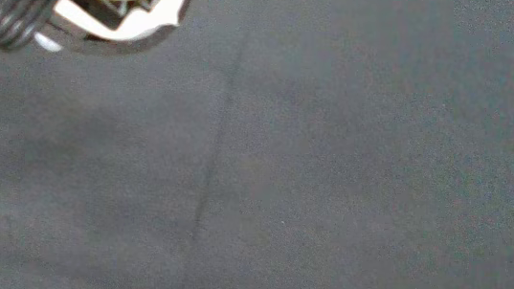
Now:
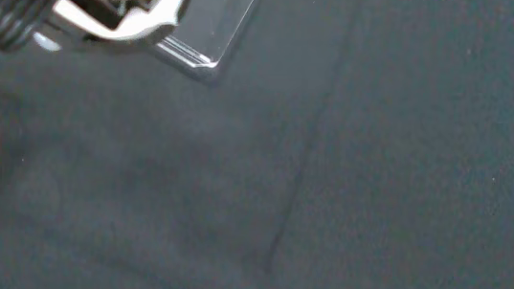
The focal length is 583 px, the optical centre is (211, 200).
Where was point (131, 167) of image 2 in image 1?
[24, 153]
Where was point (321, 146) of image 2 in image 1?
[239, 103]
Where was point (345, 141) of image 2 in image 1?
[265, 94]
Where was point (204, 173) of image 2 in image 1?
[110, 148]
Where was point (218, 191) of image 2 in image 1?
[128, 165]
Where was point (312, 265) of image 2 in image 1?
[244, 227]
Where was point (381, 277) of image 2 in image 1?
[323, 228]
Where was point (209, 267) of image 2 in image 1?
[125, 246]
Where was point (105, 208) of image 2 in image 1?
out of view
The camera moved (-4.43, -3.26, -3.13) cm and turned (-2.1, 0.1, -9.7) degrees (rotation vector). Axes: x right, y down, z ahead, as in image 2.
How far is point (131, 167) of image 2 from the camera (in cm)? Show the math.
In image 1: (24, 153)
Lens distortion: small
With the camera's turn undone = (24, 153) rotated by (2.1, -0.1, 9.7) degrees = (34, 100)
Parallax in x = 34 - 131 = -97 px
Pixels from centre = 34 - 211 = -177 px
Depth = (focal length · move right - pixels from centre · move ahead) / parallax = (583 · (-4.43) - (-177) · (-3.13)) / (-97) = (-2582.69 - 554.01) / (-97) = -3136.7 / (-97) = 32.3 cm
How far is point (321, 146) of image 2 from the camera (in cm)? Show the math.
In image 1: (239, 103)
Lens distortion: small
With the camera's turn undone = (239, 103) rotated by (2.1, -0.1, 9.7) degrees = (256, 87)
Parallax in x = 256 - 321 = -65 px
Pixels from centre = 256 - 211 = 45 px
Depth = (focal length · move right - pixels from centre · move ahead) / parallax = (583 · (-4.43) - 45 · (-3.13)) / (-65) = (-2582.69 - (-140.85)) / (-65) = -2441.84 / (-65) = 37.6 cm
